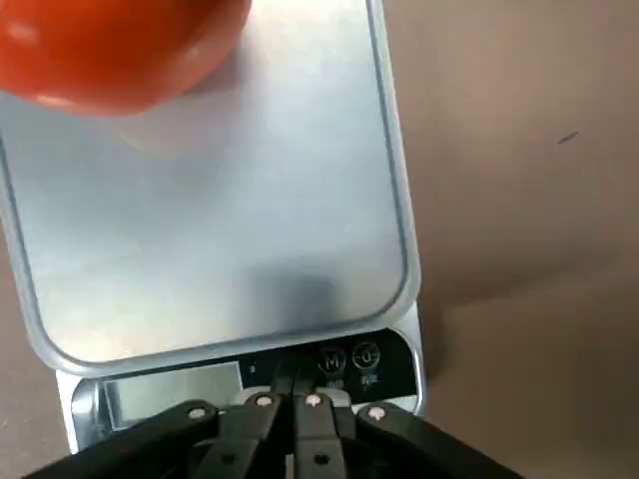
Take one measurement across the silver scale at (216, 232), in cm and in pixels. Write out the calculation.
Actual size ≈ 14.3 cm
Opposite edges: (10, 247), (408, 197)
Size in pixels = √((408 - 10)² + (247 - 197)²) = 401 px
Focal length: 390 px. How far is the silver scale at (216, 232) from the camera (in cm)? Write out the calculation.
Distance from the camera = focal length × actual size / size in pixels = 390 × 14.3 / 401 = 13.9 cm
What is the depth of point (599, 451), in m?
0.195
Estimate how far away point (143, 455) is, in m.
0.088
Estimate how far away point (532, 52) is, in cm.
18.2
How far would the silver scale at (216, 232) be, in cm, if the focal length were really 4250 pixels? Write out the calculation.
Distance from the camera = focal length × actual size / size in pixels = 4250 × 14.3 / 401 = 151.6 cm
